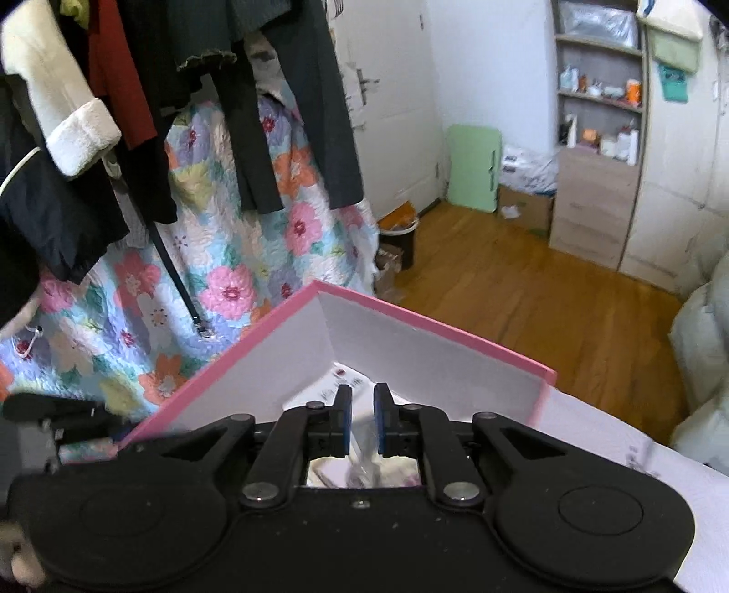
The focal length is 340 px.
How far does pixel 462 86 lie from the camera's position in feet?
5.637

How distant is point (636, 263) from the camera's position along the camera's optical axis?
4.474 ft

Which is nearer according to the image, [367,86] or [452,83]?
[367,86]

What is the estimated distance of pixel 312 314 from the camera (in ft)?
0.976

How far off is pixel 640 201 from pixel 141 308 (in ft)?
6.716

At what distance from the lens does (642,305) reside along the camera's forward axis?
1261 millimetres

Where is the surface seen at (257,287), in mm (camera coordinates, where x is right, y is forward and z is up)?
(-275, 883, 82)

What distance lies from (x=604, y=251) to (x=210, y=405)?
77.03 inches

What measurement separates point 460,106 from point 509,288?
126.6 centimetres

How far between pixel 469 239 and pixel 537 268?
45.6 cm

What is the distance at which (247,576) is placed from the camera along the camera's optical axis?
1.45 inches

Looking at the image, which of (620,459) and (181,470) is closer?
(181,470)

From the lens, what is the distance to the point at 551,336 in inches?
48.88

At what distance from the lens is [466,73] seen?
1.633 meters

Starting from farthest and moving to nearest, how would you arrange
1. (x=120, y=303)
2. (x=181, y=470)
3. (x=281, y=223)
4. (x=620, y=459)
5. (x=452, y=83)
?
(x=452, y=83), (x=281, y=223), (x=120, y=303), (x=620, y=459), (x=181, y=470)

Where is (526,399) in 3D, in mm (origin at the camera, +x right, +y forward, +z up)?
(113, 206, -55)

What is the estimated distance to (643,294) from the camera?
1316mm

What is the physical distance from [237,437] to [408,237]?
1.594 metres

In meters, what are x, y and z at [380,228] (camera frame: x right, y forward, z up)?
(0.093, 1.530, 0.413)

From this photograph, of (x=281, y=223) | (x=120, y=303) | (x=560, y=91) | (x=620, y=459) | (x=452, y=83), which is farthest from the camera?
(x=452, y=83)

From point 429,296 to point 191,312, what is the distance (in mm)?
1063

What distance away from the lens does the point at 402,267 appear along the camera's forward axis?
169.7 centimetres

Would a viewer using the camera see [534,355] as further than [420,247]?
No
